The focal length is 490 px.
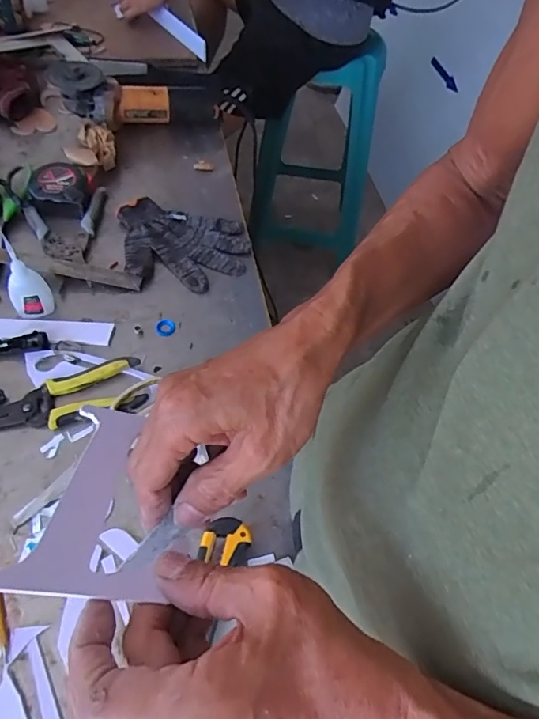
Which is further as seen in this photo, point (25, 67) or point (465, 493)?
point (25, 67)

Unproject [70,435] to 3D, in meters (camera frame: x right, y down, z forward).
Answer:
(-0.209, 0.078, 0.512)

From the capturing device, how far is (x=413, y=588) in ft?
0.855

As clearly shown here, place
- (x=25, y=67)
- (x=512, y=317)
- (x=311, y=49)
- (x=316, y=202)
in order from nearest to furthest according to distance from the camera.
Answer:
(x=512, y=317) → (x=25, y=67) → (x=311, y=49) → (x=316, y=202)

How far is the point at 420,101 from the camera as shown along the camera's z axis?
1.667 m

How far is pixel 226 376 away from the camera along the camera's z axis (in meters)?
0.245

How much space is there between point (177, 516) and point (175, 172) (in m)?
0.629

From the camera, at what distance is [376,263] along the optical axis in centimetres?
30.6

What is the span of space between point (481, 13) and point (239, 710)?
1935 millimetres

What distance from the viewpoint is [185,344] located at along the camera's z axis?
0.587 meters

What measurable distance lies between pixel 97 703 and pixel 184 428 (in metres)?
0.109

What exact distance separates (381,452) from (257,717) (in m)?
0.141

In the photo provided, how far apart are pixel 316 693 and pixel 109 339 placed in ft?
1.512

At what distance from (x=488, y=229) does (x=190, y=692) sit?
1.064 ft

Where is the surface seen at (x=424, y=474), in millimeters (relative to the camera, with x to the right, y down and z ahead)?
(77, 56, 250)

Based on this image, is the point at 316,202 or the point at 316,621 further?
the point at 316,202

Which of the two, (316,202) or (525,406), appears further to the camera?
(316,202)

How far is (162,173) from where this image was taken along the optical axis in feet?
2.468

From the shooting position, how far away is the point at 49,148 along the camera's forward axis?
0.779 m

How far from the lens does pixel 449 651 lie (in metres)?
0.246

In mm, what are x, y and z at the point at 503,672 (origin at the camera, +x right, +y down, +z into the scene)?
(103, 138, 230)

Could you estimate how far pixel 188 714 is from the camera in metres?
0.186

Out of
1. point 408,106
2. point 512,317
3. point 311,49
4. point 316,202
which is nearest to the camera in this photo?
point 512,317
